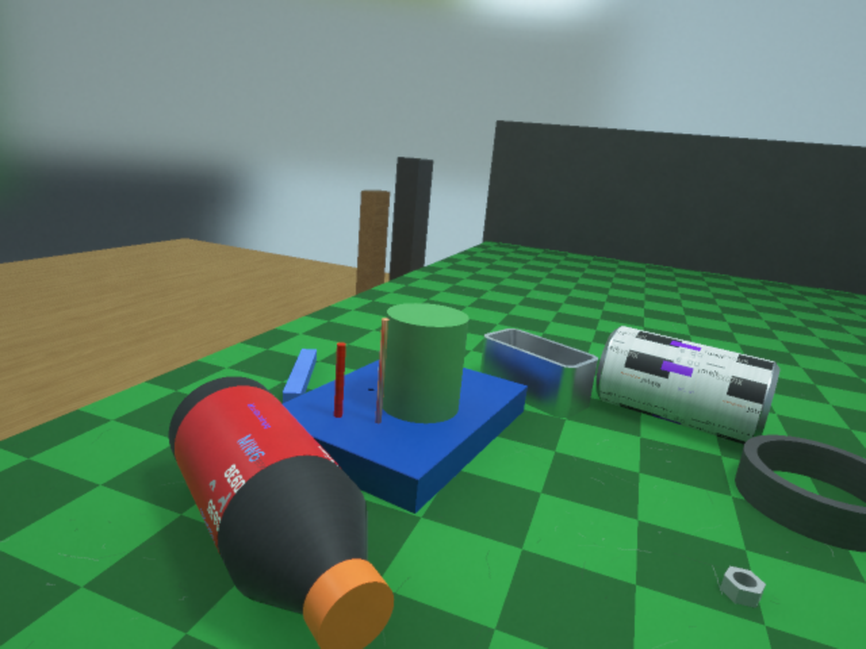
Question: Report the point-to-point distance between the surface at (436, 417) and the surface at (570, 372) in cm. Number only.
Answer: 12.5

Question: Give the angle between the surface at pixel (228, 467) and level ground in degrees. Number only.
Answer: 44

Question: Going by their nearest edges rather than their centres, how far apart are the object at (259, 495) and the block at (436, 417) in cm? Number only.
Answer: 0.7

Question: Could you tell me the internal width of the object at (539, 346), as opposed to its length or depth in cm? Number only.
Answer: 4.0

